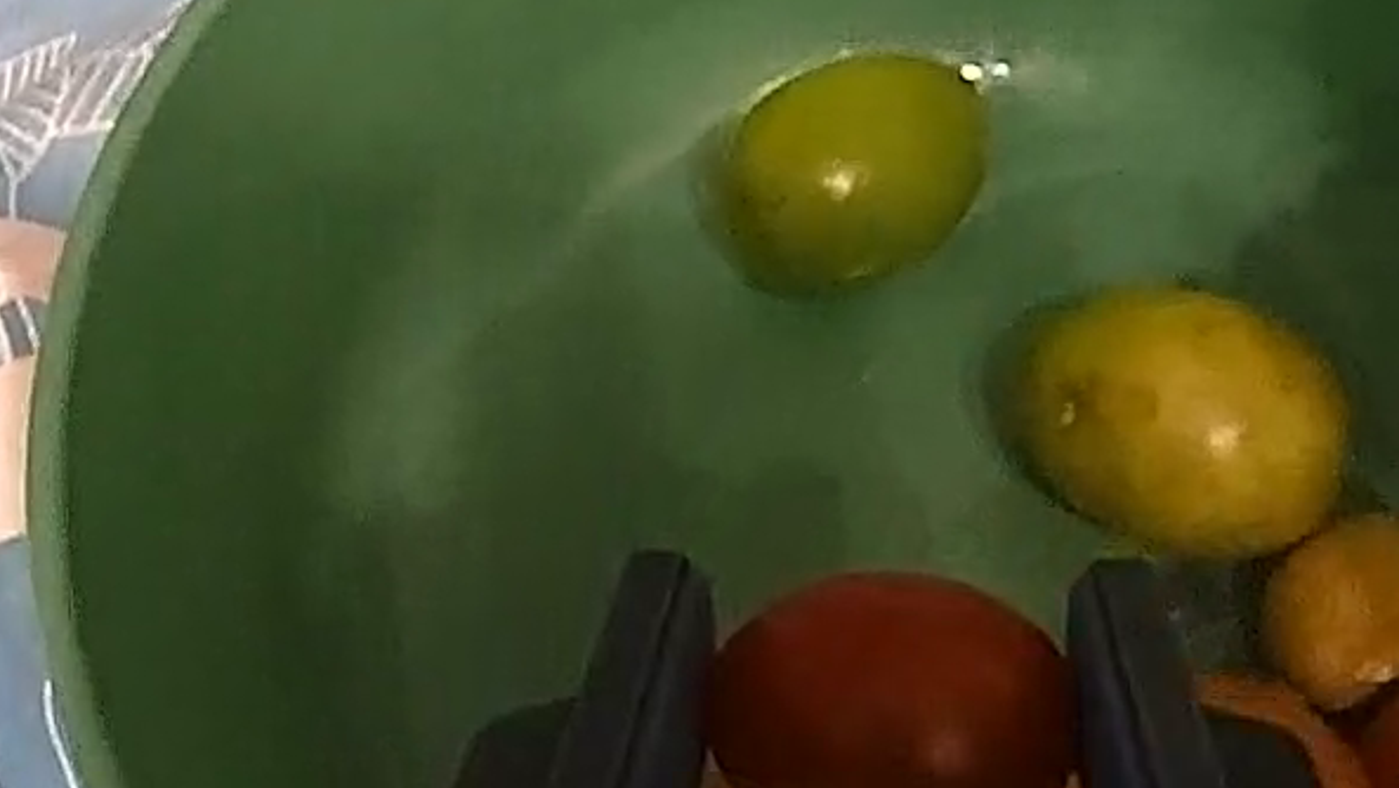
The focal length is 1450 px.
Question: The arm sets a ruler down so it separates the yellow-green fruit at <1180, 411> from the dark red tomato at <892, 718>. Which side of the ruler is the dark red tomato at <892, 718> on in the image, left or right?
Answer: left

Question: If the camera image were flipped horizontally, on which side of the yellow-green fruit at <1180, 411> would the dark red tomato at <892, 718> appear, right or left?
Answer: right

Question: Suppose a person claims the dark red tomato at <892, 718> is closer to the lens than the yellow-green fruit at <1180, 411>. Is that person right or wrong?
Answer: right

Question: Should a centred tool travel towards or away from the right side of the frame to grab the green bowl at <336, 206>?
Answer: away from

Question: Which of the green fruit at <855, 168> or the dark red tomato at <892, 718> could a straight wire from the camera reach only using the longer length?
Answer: the green fruit

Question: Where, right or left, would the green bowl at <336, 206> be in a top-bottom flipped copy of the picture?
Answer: left

